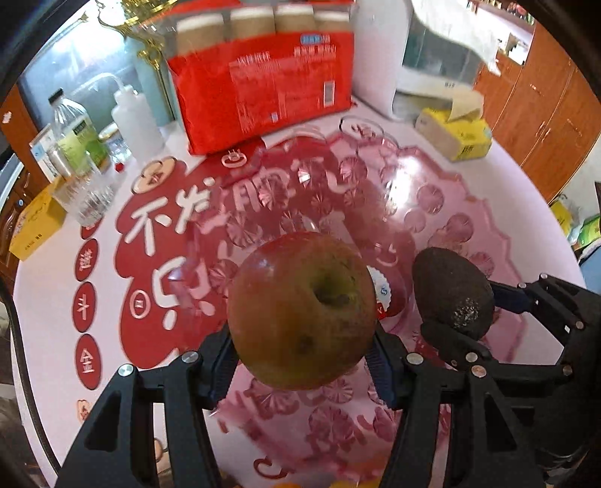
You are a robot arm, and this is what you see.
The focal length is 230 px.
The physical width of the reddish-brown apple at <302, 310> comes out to 5.8 cm.
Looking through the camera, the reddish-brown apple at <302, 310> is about 7.1 cm away.
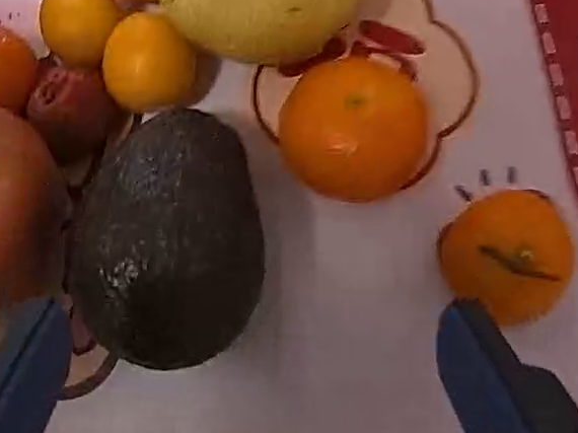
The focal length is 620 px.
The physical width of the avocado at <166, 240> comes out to 5.4 cm.
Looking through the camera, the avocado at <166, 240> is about 15.4 cm away.
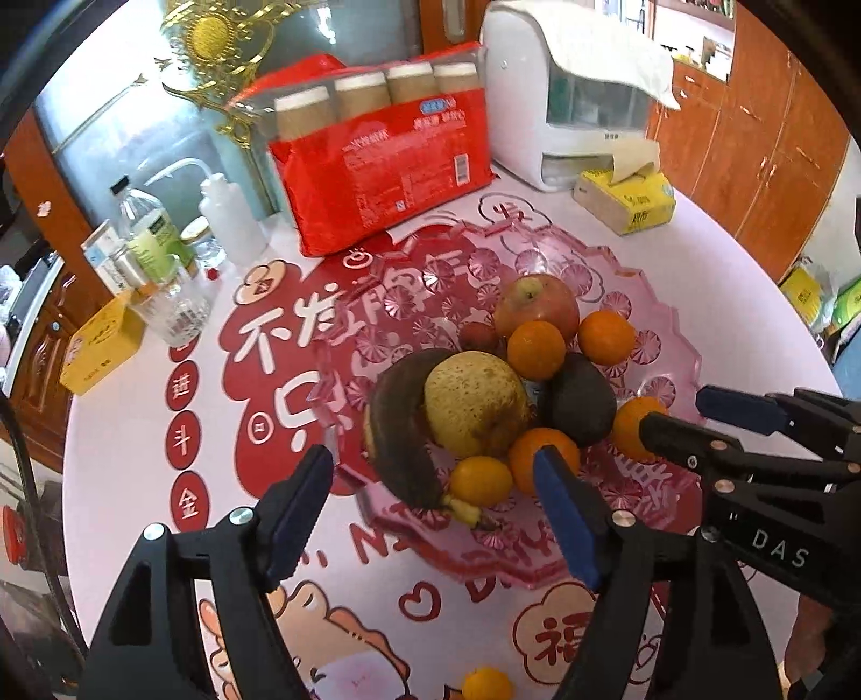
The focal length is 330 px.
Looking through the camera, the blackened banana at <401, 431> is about 18.3 cm away.
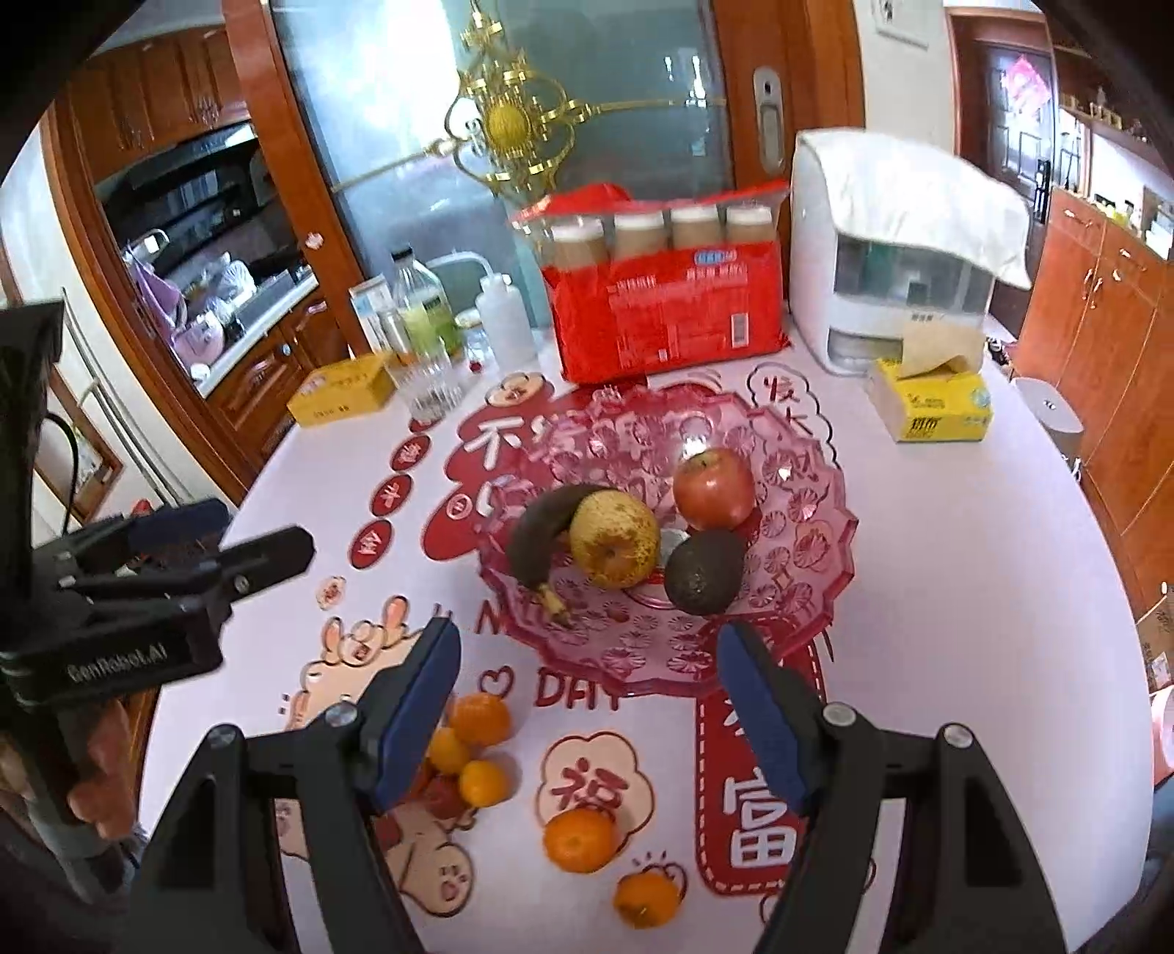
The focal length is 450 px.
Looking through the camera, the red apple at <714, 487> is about 33.0 cm away.
